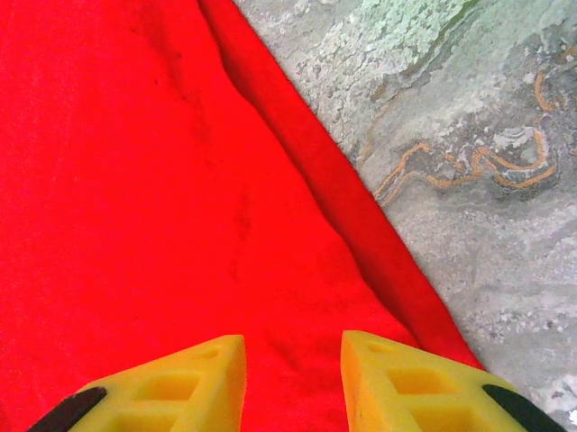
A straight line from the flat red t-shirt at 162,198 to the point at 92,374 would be 123 millimeters long.
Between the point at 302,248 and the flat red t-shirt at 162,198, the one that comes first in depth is the point at 302,248.
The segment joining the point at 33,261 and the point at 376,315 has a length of 233 millimeters.
